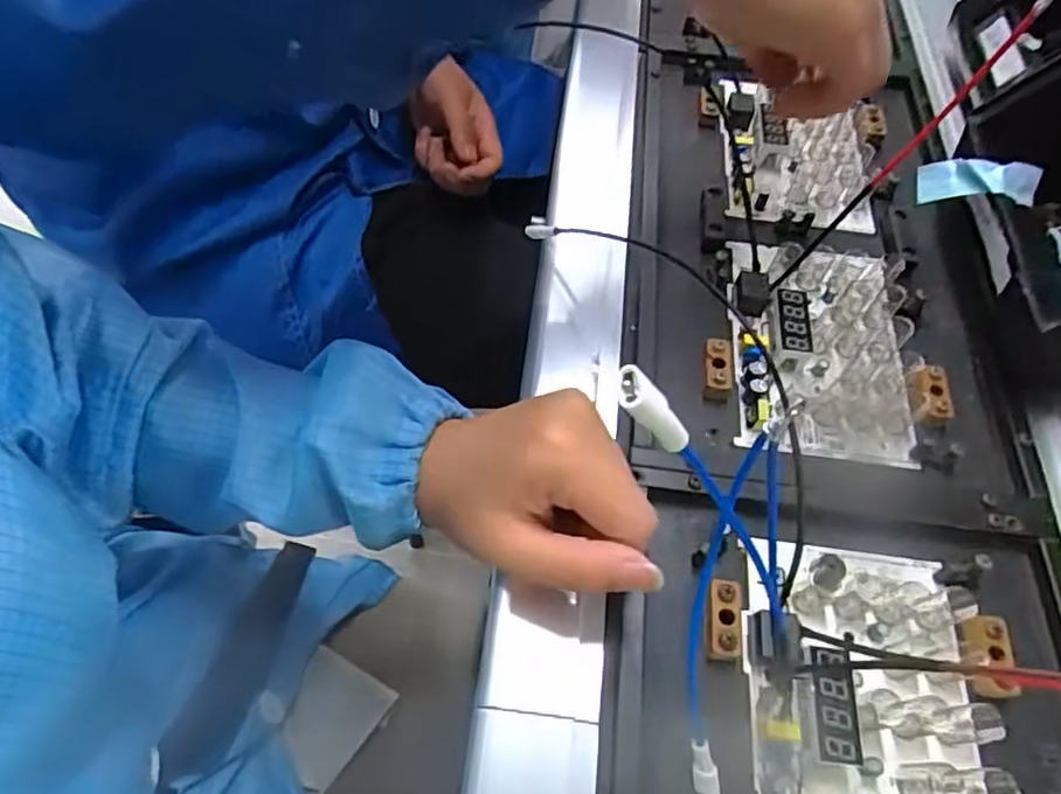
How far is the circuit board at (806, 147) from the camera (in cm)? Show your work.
Opposite edges: (723, 147), (871, 147)
Actual span ≈ 9.4 cm
Span in the image = 871 - 723 = 148 px
Focal length ≈ 670 px
Distance = focal length * actual span / span in the image = 670 * 9.4 / 148 = 42.6 cm
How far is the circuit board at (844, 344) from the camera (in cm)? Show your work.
Opposite edges: (819, 250), (855, 461)
Actual span ≈ 11.4 cm
Span in the image = sqrt((855 - 819)^2 + (461 - 250)^2) = 214 px
Distance = focal length * actual span / span in the image = 670 * 11.4 / 214 = 35.7 cm
